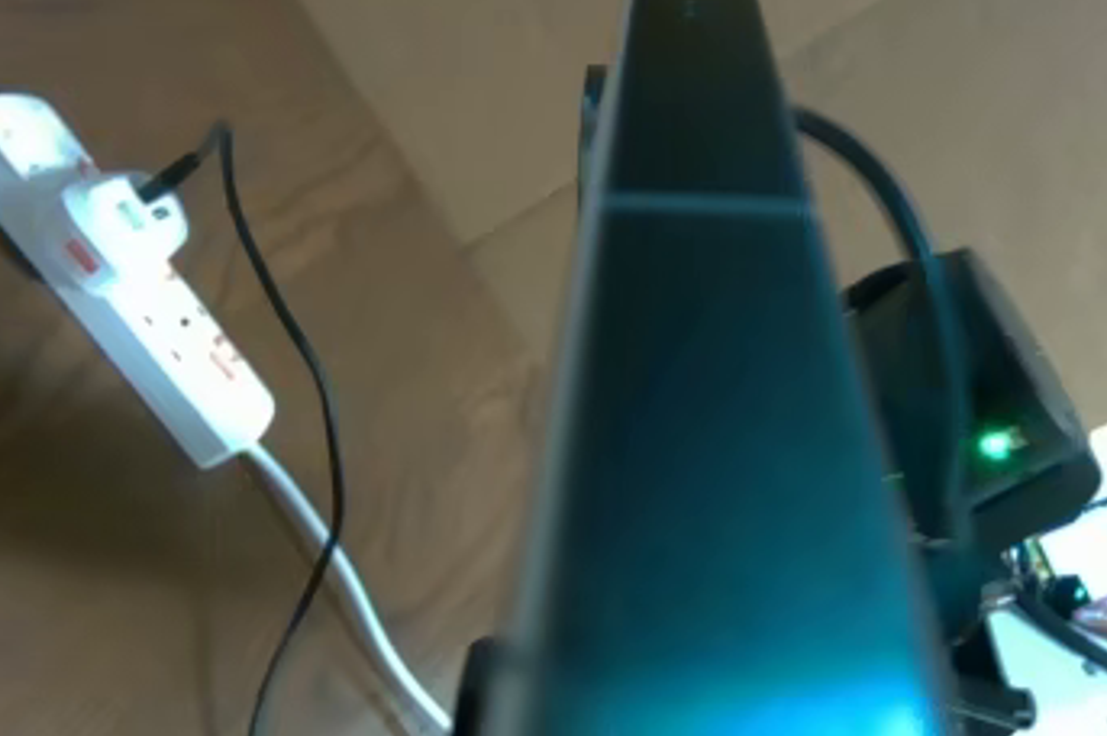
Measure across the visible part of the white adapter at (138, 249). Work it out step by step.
Physical size ≈ 7.3 cm
Opposite edges: (67, 308), (182, 214)
Size in pixels = √((182 - 67)² + (308 - 214)²) = 149 px
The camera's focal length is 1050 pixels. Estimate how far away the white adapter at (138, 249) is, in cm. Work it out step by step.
Depth = focal length · physical size / size in pixels = 1050 · 7.3 / 149 = 51.4 cm
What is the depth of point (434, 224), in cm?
91.8
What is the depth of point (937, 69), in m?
0.811
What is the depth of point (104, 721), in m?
0.444
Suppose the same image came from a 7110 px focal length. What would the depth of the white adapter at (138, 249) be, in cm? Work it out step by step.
Depth = focal length · physical size / size in pixels = 7110 · 7.3 / 149 = 348.3 cm
